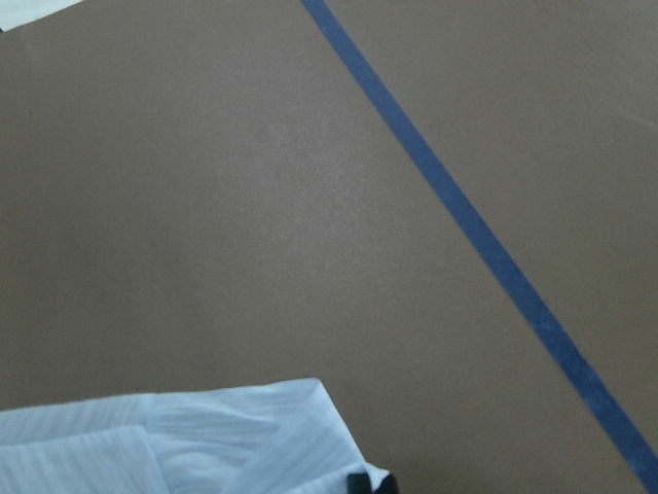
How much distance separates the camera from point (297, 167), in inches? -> 8.0 inches
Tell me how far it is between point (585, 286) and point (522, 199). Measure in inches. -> 1.6 inches
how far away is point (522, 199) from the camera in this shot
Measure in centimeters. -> 19.4 centimeters
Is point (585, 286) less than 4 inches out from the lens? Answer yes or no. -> no
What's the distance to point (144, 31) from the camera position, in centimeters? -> 23.7 centimeters
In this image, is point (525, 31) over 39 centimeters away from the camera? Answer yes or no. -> no
